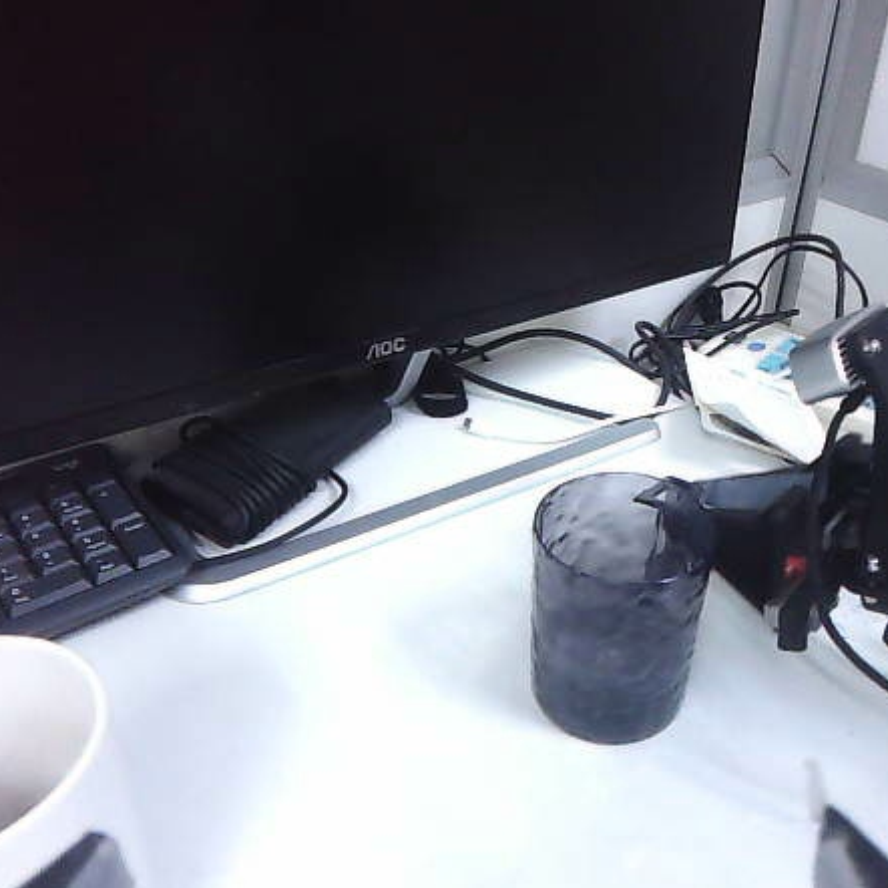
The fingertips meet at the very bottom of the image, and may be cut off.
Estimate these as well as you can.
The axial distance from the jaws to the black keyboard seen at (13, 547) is 32 centimetres.
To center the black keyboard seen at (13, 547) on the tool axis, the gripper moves 26 centimetres to the left and 17 centimetres down.
